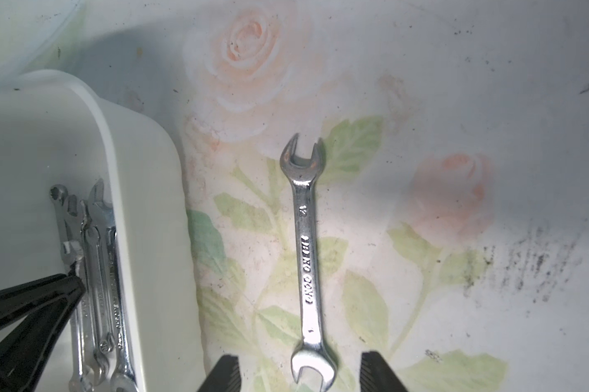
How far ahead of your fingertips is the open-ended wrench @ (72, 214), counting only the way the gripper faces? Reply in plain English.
Moving straight along its axis, the tool tip reaches the level of the open-ended wrench @ (72, 214) after 14.6 centimetres.
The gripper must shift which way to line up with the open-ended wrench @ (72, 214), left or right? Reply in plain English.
To bring the tool in line with the open-ended wrench @ (72, 214), nudge it left.
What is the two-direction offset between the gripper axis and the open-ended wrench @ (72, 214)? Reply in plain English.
In the gripper's frame, pointing the fingers straight at the open-ended wrench @ (72, 214) calls for a shift of 19.0 centimetres left and 2.6 centimetres down.
